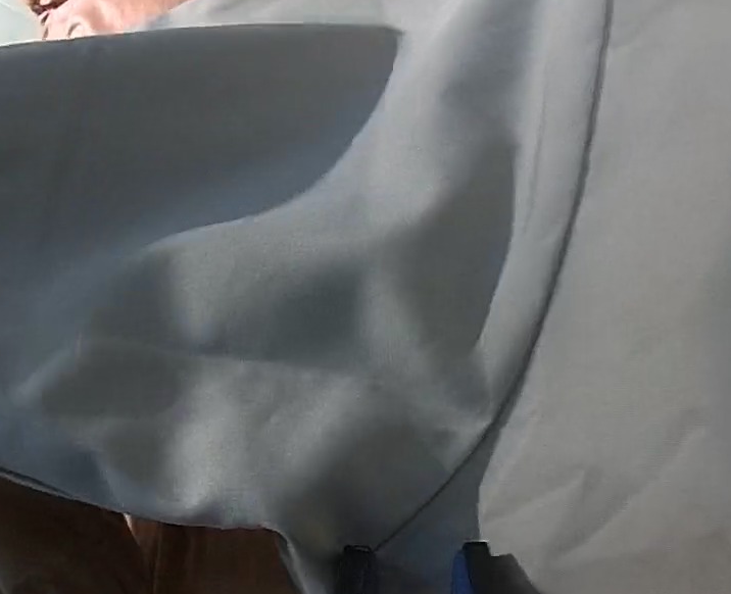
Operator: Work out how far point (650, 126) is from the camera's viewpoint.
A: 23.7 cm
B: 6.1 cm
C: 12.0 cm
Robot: C
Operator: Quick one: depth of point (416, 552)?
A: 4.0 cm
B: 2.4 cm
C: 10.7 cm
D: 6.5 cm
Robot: C
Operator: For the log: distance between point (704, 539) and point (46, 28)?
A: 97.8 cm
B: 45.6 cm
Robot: A
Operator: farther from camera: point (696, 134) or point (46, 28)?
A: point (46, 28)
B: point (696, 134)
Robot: A
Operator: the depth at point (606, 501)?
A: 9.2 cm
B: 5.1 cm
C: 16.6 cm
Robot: A
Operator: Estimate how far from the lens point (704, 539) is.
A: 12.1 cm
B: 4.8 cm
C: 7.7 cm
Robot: C
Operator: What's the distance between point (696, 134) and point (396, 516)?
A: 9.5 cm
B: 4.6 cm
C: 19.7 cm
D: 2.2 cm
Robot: A
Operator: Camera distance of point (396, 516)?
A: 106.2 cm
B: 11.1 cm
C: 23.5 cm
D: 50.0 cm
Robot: B
